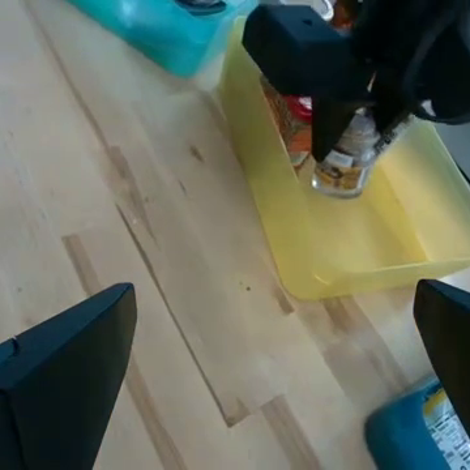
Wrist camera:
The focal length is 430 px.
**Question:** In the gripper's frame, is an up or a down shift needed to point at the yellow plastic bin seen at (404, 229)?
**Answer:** Down.

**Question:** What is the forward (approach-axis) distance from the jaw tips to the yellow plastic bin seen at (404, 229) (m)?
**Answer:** 0.297 metres.

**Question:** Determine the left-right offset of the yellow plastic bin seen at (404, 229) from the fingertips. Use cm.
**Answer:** Right: 14.1 centimetres.

